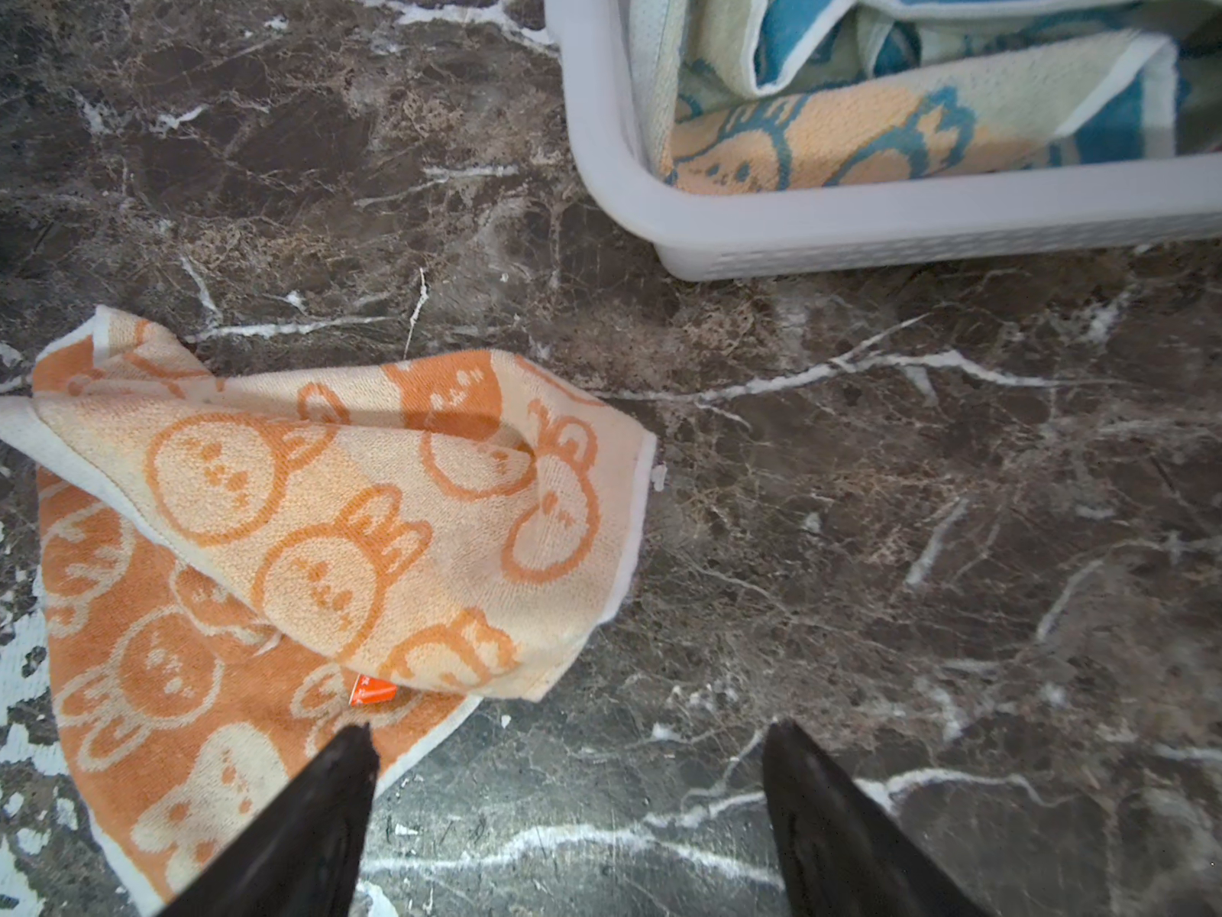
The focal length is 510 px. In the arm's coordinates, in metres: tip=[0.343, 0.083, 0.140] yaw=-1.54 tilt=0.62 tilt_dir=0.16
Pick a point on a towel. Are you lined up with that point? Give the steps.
Towel: pixel (327, 539)
Spot straight below the gripper: (581, 653)
Gap right in the picture ≈ -0.098 m
Gap up in the picture ≈ 0.037 m
Picture right, in the arm's axes = (cos(yaw), sin(yaw)) = (cos(-1.54), sin(-1.54)) = (0.031, -1.000)
Picture up, in the arm's axes = (-sin(yaw), cos(yaw)) = (1.000, 0.031)
Move = gap right × picture right + gap up × picture up = -0.098 × (0.031, -1.000) + 0.037 × (1.000, 0.031) = (0.034, 0.099) m
Goal = tip + move = (0.343, 0.083) + (0.034, 0.099) = (0.377, 0.182) m
Distance to move = √(0.034² + 0.099²) = 0.105 m
Lined up (within 0.02 m)? 0.105 ≥ 0.02, so no
